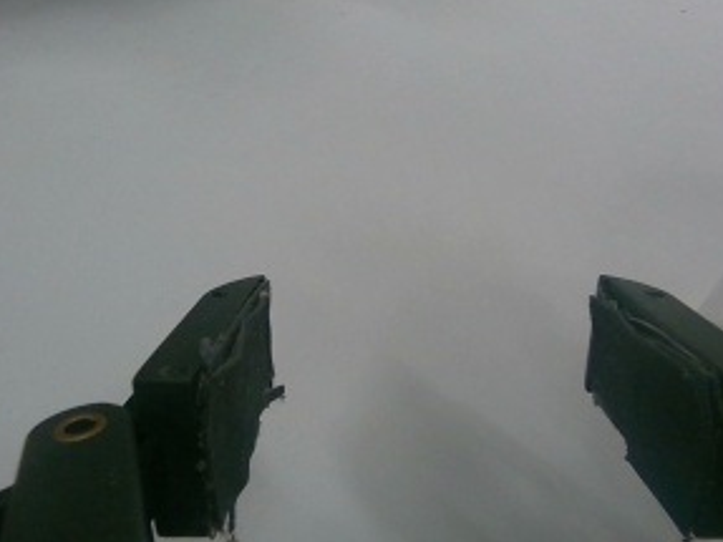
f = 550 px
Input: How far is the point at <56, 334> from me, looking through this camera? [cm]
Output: about 15.3 centimetres
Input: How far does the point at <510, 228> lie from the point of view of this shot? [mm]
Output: about 177 millimetres
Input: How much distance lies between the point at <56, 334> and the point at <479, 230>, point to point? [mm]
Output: about 128 millimetres
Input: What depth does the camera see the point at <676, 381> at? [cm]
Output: about 7.0 centimetres
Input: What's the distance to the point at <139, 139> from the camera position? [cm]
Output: about 21.4 centimetres
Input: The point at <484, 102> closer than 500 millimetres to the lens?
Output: yes
